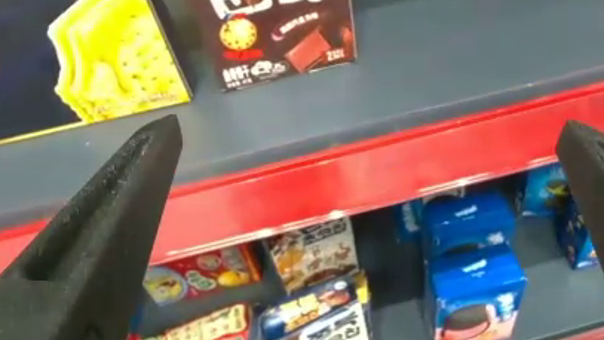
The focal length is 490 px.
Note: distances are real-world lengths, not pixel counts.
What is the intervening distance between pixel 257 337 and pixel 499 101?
11.87 inches

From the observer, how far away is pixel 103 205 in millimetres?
96

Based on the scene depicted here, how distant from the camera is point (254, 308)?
1.553 feet

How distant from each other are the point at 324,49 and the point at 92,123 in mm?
151

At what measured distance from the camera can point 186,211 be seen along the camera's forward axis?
0.880 feet

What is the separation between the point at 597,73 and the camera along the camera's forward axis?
28.1 centimetres

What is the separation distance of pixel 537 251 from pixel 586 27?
403mm

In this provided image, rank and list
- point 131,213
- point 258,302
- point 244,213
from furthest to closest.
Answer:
point 258,302, point 244,213, point 131,213

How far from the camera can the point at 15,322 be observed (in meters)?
0.073

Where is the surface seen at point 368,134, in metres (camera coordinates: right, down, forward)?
(0.038, -0.020, 0.273)

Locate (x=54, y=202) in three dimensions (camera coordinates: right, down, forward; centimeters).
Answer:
(-13.3, 1.8, 27.2)

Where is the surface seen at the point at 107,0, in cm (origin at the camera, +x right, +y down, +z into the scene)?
(-10.1, -8.8, 25.8)

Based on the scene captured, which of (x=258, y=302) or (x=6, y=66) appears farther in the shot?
(x=258, y=302)

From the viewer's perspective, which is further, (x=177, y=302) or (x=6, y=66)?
(x=177, y=302)

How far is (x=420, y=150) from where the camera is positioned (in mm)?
272

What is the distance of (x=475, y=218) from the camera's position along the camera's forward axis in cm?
53.8

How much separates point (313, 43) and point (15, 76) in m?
0.170

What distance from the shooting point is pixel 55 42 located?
0.270m

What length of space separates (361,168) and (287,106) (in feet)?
0.202

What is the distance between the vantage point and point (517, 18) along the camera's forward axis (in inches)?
12.84

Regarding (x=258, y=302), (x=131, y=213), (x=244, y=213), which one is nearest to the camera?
(x=131, y=213)

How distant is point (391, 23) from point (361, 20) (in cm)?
2.2

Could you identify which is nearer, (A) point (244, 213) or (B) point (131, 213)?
(B) point (131, 213)
